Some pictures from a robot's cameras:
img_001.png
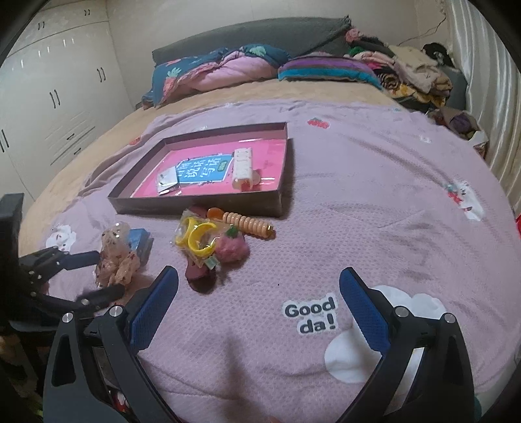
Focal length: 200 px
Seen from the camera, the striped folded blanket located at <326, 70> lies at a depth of 35 in.
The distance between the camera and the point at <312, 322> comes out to 6 in.
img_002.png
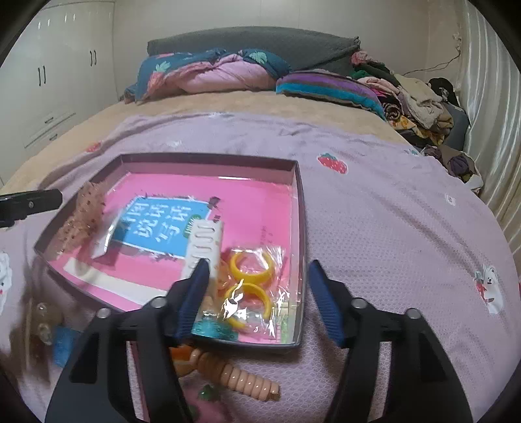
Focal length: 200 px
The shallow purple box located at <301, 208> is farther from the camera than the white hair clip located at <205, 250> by 2 in.
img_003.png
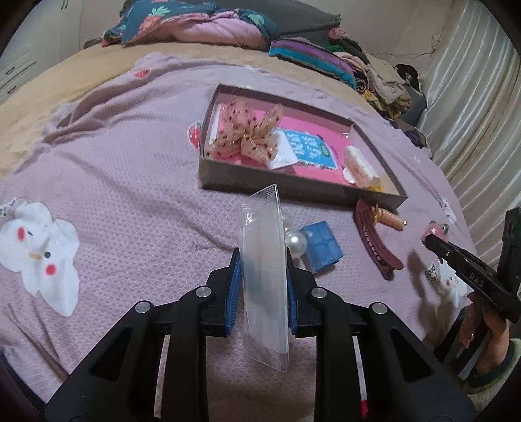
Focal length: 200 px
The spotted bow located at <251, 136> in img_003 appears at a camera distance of 9 in.
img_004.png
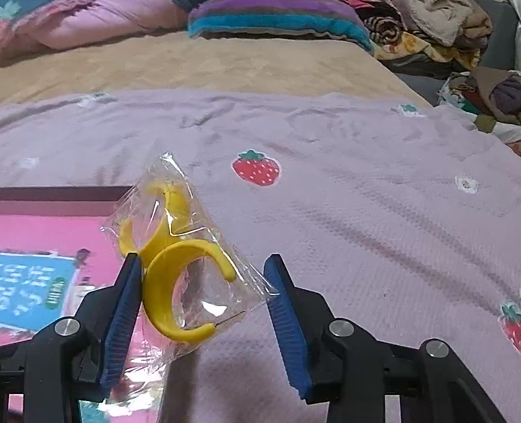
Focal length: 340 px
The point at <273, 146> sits 17 in from the camera.
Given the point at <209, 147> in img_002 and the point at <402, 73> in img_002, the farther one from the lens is the point at <402, 73> in img_002.
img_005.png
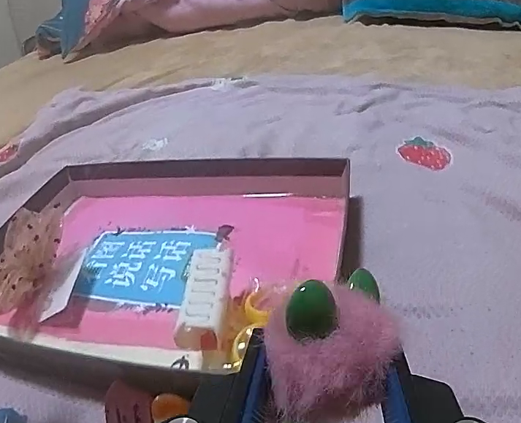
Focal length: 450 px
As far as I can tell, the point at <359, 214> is 14 in from the camera.
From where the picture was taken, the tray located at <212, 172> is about 16 in away.
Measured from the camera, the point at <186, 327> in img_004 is 4 in away.
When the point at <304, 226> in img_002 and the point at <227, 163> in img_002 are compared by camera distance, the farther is the point at <227, 163> in img_002.
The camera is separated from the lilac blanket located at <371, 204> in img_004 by 14 in.
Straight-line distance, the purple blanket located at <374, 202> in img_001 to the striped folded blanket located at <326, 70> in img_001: 42 in.
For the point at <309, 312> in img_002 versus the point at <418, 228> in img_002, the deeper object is the point at <418, 228> in img_002.
